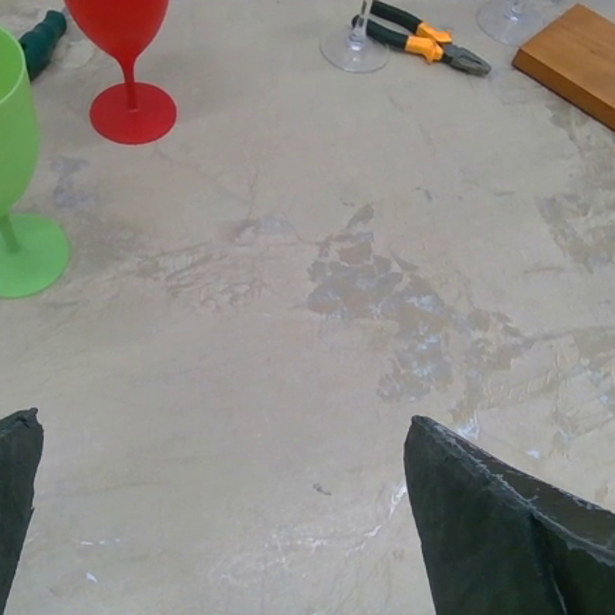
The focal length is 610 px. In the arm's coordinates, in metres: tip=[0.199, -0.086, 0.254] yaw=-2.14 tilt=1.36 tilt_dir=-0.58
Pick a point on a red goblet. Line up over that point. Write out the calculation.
Red goblet: at (136, 17)
Where the gripper would land: (209, 570)
Error right in the picture ≈ -0.066 m
Error up in the picture ≈ 0.337 m
Picture right, in the arm's axes = (cos(yaw), sin(yaw)) = (cos(-2.14), sin(-2.14)) = (-0.539, -0.842)
Picture up, in the arm's axes = (-sin(yaw), cos(yaw)) = (0.842, -0.539)
Move = error right × picture right + error up × picture up = -0.066 × (-0.539, -0.842) + 0.337 × (0.842, -0.539) = (0.319, -0.126) m
Target = tip + move = (0.199, -0.086) + (0.319, -0.126) = (0.518, -0.212) m
Length of the move = √(0.319² + (-0.126)²) = 0.343 m
Already lined up (within 0.02 m)? 0.343 ≥ 0.02, so no
